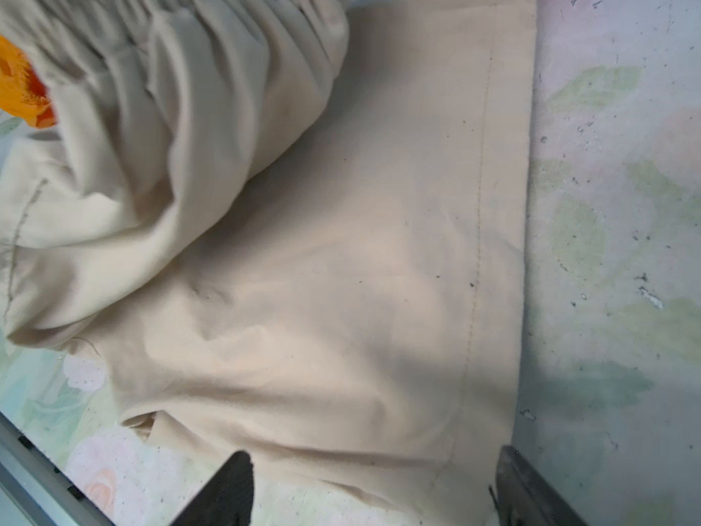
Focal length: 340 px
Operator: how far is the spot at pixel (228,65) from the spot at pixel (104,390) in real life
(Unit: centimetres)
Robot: My estimate is 22.5 cm.
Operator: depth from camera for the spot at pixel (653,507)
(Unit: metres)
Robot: About 0.131 m from the camera.
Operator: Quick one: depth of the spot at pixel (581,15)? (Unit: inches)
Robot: Its depth is about 8.4 in.
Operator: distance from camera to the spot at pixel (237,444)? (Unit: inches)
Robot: The camera is 7.3 in from the spot at pixel (237,444).
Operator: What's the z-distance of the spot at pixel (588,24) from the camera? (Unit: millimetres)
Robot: Close to 210 mm.
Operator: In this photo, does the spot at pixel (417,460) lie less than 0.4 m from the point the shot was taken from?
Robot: Yes
